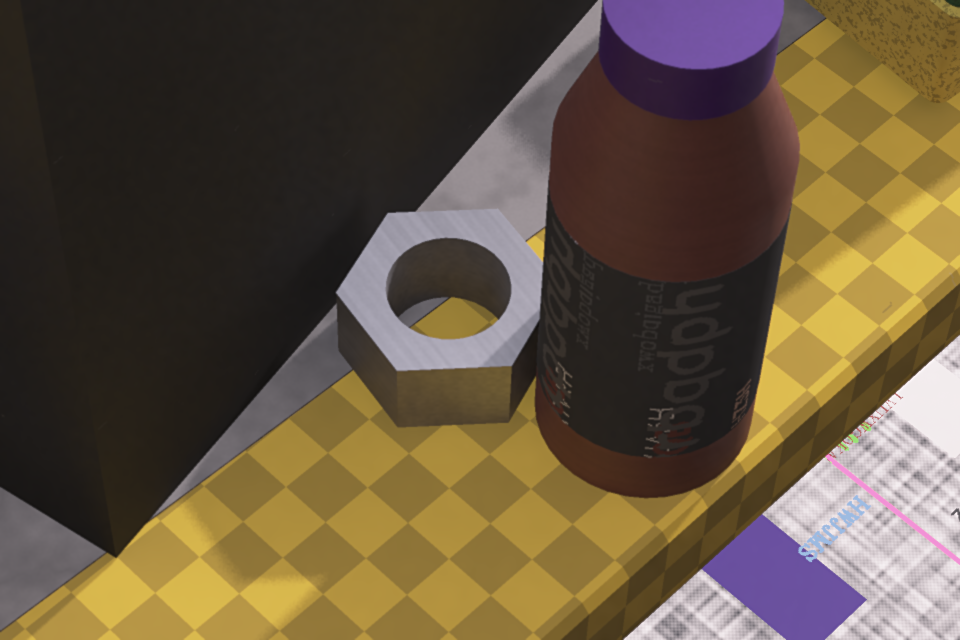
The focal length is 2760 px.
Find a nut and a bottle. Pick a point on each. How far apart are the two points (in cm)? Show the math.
Nut: pixel (433, 270), depth ~ 56.0 cm
Bottle: pixel (664, 244), depth ~ 47.4 cm
Offset across the image ~ 4.1 cm
Depth offset = 56.0 - 47.4 = 8.6 cm
Distance = sqrt(offset across the image**2 + depth offset**2) = sqrt(4.1**2 + 8.6**2) = 9.5 cm
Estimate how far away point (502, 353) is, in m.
0.535
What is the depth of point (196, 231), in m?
0.491
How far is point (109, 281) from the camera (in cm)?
47.0
